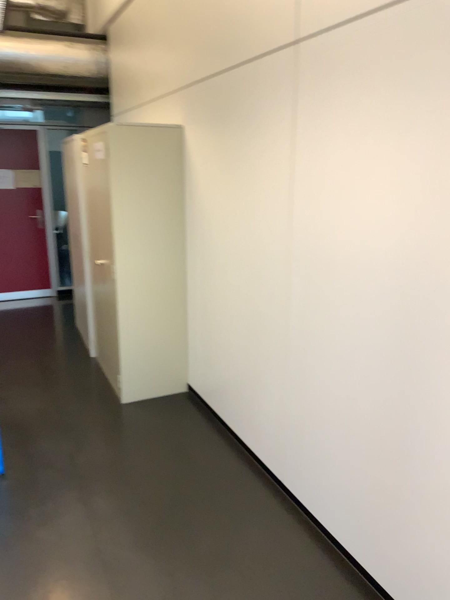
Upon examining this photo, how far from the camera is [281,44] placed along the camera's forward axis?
6.91ft

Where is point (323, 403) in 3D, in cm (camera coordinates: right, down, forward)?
(42, 46, 211)

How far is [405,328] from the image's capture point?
1.63 metres

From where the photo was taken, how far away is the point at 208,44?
8.94ft

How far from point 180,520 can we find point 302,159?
173 cm

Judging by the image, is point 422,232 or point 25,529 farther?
point 25,529

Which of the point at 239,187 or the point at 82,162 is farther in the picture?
the point at 82,162

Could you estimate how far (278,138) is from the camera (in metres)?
2.19

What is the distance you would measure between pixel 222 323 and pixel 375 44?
5.66 feet

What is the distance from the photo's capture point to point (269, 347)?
2480 millimetres

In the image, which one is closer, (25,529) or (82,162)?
(25,529)

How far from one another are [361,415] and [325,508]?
57 centimetres

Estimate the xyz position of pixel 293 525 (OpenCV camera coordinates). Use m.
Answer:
(0.32, 1.08, 2.33)

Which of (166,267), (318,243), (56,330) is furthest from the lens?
(56,330)

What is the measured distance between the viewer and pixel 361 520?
6.47 ft

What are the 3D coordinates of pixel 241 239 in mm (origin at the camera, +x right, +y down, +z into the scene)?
(91, -284, 2615)

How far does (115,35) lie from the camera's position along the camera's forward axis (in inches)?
177

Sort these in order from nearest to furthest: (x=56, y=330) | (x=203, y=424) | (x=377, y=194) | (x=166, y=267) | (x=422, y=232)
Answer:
1. (x=422, y=232)
2. (x=377, y=194)
3. (x=203, y=424)
4. (x=166, y=267)
5. (x=56, y=330)

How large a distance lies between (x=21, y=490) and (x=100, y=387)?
125 cm

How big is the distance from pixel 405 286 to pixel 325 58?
91cm

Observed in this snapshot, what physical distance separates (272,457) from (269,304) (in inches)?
31.3

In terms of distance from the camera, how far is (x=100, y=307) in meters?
3.67

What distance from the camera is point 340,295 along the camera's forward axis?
6.36 feet
